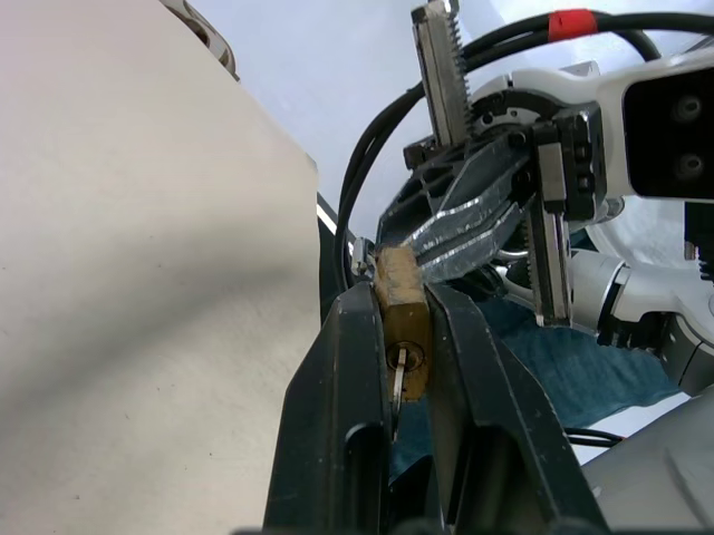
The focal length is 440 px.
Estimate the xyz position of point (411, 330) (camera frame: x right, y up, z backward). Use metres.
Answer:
(0.010, -0.012, -0.085)

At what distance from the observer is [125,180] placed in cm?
29.0

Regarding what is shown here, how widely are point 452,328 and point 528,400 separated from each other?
0.059ft

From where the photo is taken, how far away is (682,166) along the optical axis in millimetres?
132

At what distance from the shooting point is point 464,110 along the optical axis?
152mm

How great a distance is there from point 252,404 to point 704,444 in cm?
27.3

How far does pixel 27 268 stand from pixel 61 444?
0.286 ft

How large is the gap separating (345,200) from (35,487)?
0.169 metres

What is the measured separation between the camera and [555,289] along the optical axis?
0.156 meters

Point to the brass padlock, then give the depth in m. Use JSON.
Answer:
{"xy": [402, 323], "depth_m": 0.085}

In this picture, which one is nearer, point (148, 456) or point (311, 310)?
point (148, 456)

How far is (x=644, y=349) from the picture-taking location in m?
0.340

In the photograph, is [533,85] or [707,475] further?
[707,475]

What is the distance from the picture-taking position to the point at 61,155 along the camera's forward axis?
25.9cm

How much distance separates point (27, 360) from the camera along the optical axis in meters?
0.175

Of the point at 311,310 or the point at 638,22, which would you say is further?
the point at 311,310

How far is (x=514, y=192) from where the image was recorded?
0.146m

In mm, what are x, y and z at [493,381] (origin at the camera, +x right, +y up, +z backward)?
(20, -17, -65)
